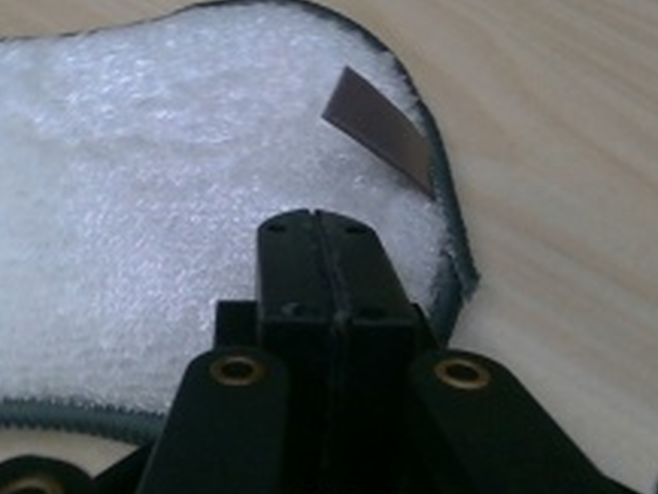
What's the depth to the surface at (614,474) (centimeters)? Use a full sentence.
The depth at the surface at (614,474) is 12 cm.
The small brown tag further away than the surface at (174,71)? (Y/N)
N
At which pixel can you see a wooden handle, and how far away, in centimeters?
This photo doesn't show any wooden handle.
